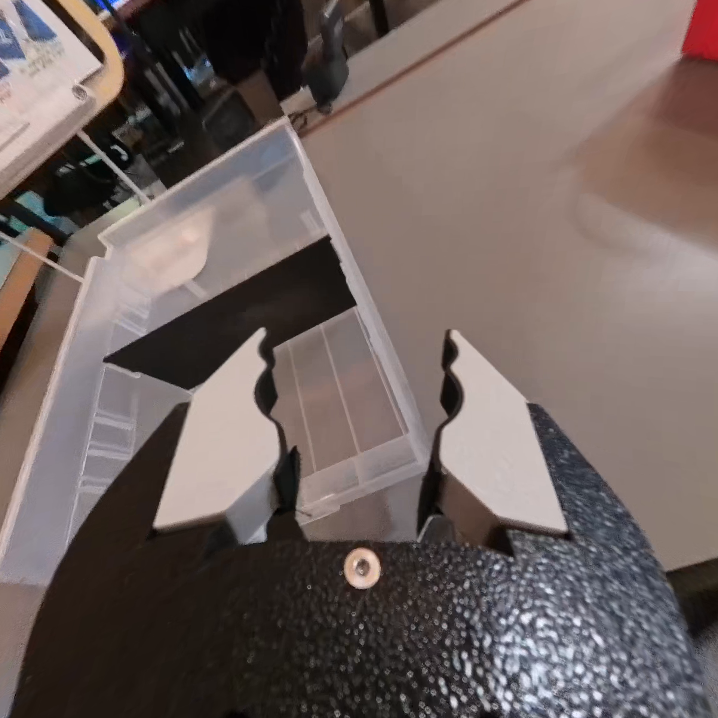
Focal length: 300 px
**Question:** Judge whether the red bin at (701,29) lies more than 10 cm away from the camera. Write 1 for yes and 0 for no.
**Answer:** 1

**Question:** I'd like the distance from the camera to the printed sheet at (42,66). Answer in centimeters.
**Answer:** 30 cm

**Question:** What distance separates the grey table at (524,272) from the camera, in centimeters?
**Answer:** 23 cm

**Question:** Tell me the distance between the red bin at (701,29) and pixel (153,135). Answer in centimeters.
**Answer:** 403 cm

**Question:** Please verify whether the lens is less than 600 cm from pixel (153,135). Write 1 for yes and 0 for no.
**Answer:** 1

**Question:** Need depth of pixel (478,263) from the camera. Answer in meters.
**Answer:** 0.24 m

